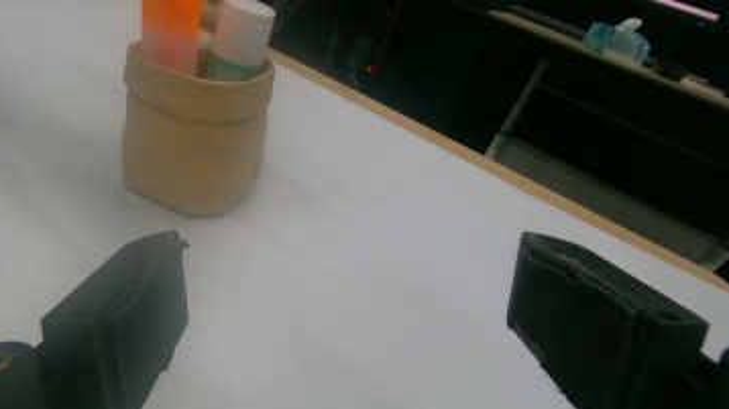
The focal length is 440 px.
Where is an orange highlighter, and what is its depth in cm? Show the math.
Location: (165, 33)
Edges: (143, 37), (196, 37)
Apparent size = 196 − 143 = 53 px
True size ≈ 2.4 cm
Distance = focal length × true size / apparent size = 440 × 2.4 / 53 = 19.9 cm
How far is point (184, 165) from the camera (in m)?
0.220
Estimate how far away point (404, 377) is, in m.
0.195
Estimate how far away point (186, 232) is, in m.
0.231
